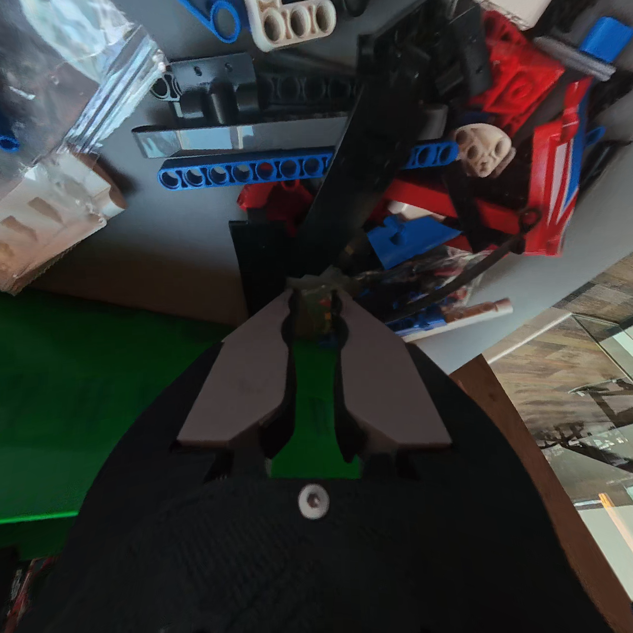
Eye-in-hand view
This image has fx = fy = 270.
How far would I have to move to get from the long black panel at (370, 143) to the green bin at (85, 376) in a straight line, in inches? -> Somewhere around 5.9 inches.
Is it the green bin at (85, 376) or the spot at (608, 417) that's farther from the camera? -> The spot at (608, 417), by depth.
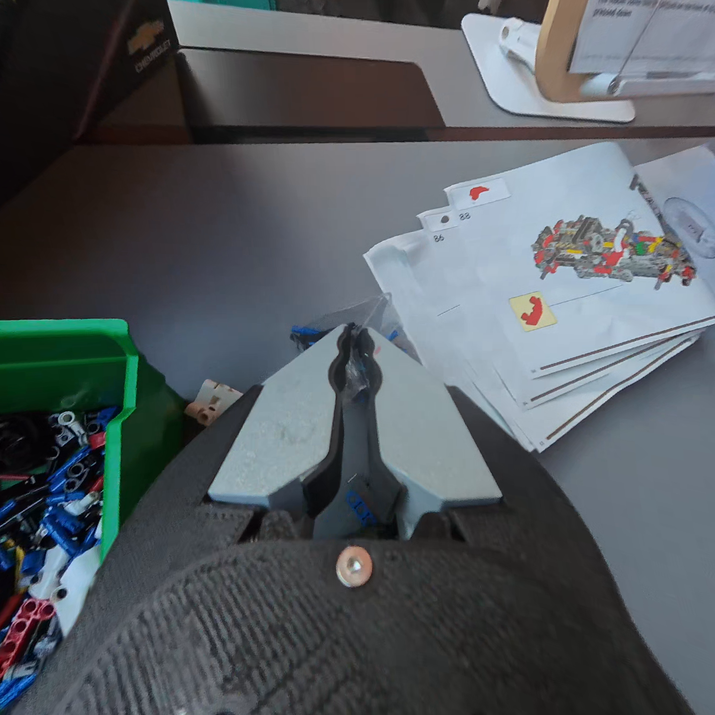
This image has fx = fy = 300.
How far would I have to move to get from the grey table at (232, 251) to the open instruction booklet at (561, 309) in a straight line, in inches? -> Somewhere around 10.9 inches.
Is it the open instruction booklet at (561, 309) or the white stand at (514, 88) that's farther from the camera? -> The white stand, by depth.
